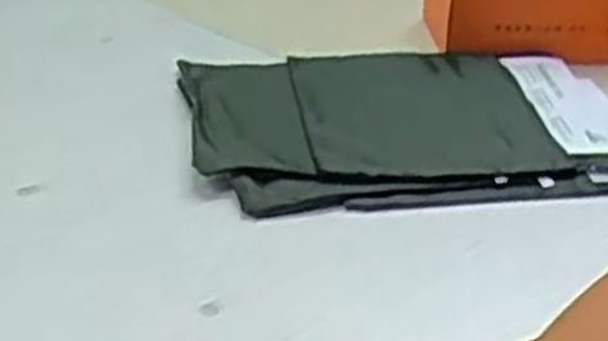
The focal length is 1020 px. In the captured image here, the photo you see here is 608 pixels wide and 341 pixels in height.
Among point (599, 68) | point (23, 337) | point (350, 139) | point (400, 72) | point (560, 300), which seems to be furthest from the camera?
point (599, 68)

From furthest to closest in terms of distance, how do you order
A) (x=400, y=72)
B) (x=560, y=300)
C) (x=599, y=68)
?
(x=599, y=68), (x=400, y=72), (x=560, y=300)

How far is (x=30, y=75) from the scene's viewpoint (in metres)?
1.098

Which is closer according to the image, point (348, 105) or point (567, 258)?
point (567, 258)

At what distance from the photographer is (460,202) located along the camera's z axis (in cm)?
87.4

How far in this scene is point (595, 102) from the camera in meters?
1.076

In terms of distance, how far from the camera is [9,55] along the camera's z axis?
110.8 centimetres

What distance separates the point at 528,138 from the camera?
0.962m

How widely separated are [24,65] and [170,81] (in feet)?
0.518

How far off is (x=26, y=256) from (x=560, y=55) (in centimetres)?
70.0

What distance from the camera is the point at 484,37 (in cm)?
117.8

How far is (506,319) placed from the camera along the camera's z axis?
721mm

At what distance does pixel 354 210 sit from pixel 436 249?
7.9cm

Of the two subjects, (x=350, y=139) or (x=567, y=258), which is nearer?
(x=567, y=258)

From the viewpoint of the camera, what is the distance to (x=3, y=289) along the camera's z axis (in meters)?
0.718

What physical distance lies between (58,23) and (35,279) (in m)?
0.559

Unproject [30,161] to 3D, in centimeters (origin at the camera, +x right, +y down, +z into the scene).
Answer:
(-24.5, -0.8, 92.0)

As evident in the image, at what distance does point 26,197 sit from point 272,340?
0.270 m

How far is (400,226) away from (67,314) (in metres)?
0.278

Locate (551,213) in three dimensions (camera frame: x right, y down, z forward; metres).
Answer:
(0.212, 0.037, 0.869)

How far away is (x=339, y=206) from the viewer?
0.843 m

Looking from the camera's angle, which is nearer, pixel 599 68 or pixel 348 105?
pixel 348 105

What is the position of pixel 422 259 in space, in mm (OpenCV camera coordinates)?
(92, 69, 792)
